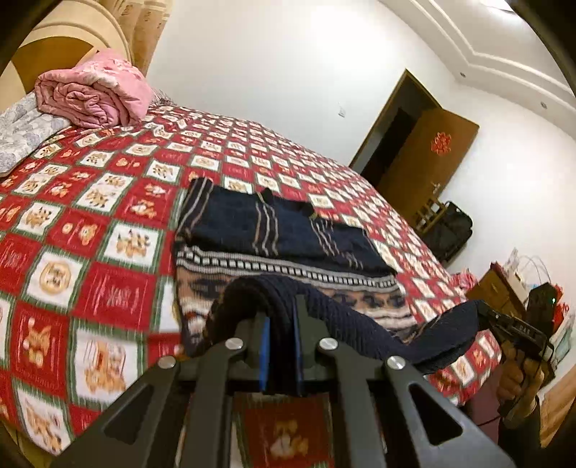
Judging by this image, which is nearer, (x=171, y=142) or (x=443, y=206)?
(x=171, y=142)

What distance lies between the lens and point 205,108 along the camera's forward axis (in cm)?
175.9

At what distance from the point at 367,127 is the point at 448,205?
52.74 inches

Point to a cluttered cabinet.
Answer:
(504, 288)

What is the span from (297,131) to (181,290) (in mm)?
2339

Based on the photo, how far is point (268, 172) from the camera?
698 mm

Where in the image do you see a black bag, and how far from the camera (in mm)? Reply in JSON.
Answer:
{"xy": [450, 230], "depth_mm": 1892}

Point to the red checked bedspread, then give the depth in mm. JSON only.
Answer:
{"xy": [108, 223], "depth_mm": 257}

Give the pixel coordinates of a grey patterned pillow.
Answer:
(22, 133)

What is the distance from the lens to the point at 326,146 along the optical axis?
92.30 inches

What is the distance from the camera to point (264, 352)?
0.073 meters

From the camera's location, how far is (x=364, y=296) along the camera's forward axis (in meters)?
0.403

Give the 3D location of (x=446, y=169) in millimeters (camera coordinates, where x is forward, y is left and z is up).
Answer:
(2004, -2000, 917)

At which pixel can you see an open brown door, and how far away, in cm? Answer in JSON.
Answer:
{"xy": [425, 144], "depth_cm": 230.3}

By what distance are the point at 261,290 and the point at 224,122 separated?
1.239 meters

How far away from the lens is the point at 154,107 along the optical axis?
86.7 cm

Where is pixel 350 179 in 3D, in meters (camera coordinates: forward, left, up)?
(1.229, -0.410, 0.395)

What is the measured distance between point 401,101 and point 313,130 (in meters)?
1.784

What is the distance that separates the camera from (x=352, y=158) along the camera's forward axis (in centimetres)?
251.2

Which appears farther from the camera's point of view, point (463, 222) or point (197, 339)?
point (463, 222)

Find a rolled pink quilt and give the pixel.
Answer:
(94,94)

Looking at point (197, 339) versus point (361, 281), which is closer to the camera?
point (197, 339)

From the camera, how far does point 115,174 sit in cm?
35.2
